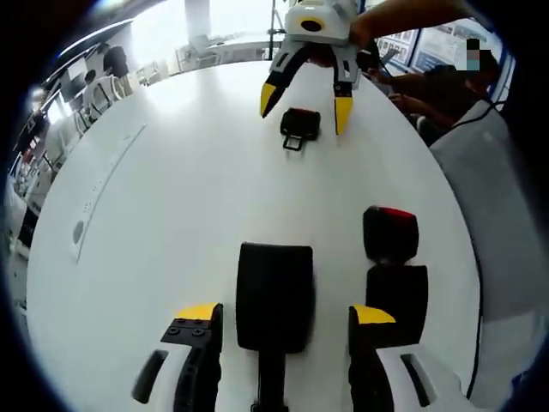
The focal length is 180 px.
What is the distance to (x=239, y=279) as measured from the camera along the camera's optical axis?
113 millimetres

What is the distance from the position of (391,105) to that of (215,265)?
1.606ft

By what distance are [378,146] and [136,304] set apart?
1.191 ft

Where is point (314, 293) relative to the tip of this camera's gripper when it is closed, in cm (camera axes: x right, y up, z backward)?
(2.2, -0.2, -2.2)

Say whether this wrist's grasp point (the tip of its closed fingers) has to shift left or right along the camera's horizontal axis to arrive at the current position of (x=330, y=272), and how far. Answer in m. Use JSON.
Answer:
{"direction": "right", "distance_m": 0.037}

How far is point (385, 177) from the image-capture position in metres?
0.199

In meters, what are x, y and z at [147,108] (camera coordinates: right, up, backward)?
(-0.363, 0.299, -0.319)

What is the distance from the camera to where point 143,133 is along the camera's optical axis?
25.3 cm

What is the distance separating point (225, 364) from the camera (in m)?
0.106

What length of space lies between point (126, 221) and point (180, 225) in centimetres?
9.1

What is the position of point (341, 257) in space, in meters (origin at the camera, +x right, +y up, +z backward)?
(0.052, -0.034, -0.152)

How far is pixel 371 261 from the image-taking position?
150 millimetres

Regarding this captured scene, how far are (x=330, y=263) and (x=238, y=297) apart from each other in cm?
8.2

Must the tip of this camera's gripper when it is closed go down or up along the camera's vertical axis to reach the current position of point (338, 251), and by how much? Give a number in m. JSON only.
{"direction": "up", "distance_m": 0.030}

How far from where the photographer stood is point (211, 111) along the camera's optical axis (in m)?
0.269

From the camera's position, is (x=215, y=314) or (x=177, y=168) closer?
(x=215, y=314)

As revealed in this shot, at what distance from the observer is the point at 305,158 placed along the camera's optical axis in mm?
207

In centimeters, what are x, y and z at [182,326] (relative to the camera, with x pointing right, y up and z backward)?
(-5.4, -5.8, -7.4)

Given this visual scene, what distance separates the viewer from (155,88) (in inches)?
16.28

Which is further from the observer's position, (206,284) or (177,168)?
(177,168)

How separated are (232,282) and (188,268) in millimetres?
44

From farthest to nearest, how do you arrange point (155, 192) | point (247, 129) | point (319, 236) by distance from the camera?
point (247, 129) > point (155, 192) > point (319, 236)

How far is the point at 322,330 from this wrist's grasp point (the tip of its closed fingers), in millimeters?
41

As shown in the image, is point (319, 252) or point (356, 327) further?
point (319, 252)

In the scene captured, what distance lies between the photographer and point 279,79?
0.191m

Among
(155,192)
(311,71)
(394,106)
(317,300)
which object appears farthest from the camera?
(311,71)

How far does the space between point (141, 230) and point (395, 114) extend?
0.492 meters
